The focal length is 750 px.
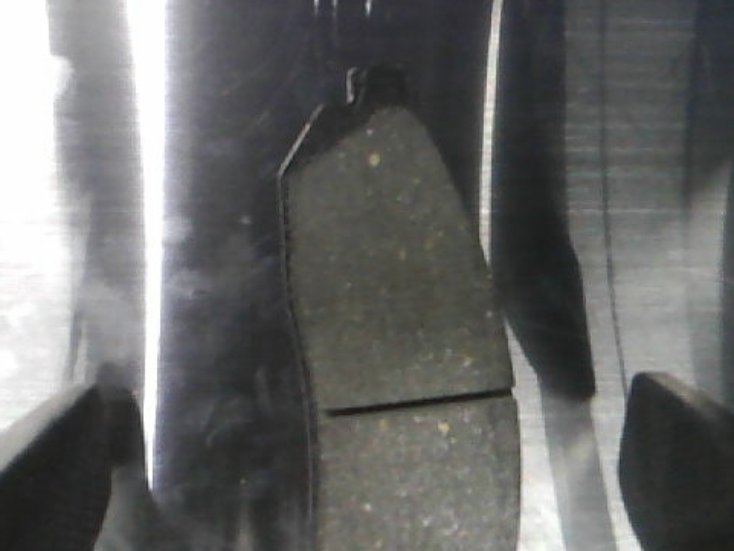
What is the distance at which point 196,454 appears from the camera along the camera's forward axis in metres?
0.134

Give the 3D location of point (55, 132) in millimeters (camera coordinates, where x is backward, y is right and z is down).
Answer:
(-128, -53, -24)

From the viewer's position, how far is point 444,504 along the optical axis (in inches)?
4.97

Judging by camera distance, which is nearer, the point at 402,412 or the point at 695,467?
the point at 695,467

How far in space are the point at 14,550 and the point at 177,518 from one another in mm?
52

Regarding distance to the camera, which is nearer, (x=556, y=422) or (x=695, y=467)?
(x=695, y=467)

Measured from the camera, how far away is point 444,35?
13.2cm

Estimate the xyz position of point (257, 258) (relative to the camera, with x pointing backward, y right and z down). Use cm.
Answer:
(-13.1, -1.9, -0.3)

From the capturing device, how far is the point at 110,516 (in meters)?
0.133

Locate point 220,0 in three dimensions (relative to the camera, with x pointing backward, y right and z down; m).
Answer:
(-0.128, -0.025, -0.047)

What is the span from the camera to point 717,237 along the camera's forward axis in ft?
0.462

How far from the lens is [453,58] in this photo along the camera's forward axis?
132mm

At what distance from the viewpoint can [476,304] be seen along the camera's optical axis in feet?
0.413

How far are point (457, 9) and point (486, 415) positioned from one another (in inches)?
2.77

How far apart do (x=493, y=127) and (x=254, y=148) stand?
0.043m

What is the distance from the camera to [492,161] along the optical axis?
0.441 ft

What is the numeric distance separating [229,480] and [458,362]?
0.149ft

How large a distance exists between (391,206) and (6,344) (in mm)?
69

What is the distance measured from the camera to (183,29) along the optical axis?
0.419ft

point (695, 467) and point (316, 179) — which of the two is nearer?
point (695, 467)

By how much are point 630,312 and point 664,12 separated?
0.055m
